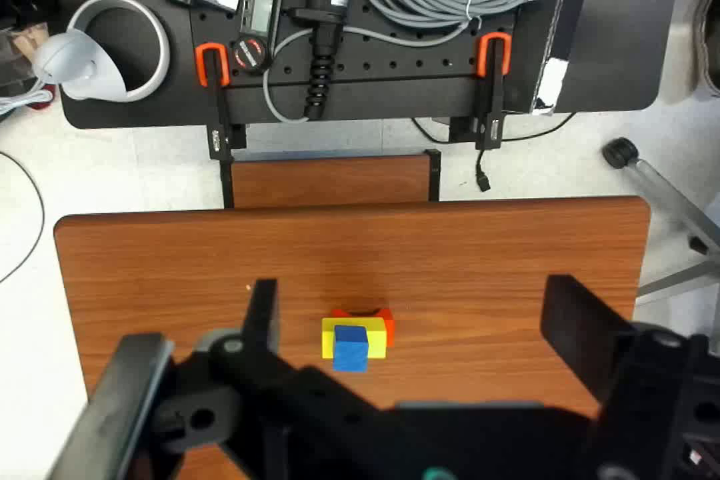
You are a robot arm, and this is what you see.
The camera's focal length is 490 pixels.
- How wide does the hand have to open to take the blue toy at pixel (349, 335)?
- 3.1 centimeters
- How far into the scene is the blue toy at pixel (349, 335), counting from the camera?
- 44.9 centimeters
